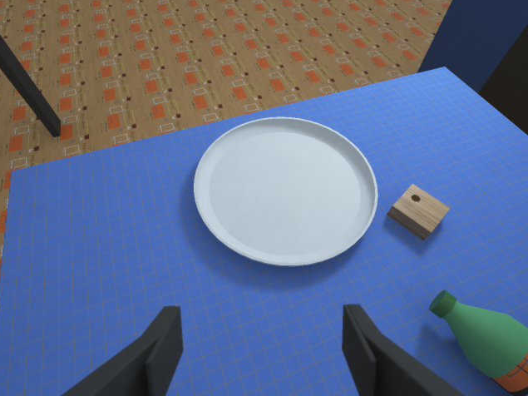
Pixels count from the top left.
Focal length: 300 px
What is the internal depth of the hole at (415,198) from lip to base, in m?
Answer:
0.009
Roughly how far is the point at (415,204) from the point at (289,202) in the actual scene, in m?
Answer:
0.182
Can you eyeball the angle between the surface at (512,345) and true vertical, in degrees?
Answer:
74
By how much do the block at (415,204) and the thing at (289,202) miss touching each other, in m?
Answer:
0.021
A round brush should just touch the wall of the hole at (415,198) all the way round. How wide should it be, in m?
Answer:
0.013
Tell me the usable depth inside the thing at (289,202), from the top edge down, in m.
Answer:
0.017
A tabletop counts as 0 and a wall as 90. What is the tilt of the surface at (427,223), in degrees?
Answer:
1
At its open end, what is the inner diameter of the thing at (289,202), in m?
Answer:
0.272
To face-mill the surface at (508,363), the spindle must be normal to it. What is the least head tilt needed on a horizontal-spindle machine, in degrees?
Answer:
45
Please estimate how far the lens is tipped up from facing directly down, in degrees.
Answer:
34
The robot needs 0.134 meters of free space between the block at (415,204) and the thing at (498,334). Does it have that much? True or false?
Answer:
False.
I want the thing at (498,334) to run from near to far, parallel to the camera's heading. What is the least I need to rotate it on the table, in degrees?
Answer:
48
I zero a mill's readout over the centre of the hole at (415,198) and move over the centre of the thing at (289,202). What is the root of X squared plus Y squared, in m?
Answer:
0.194
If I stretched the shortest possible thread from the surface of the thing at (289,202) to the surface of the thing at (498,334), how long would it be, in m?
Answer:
0.111
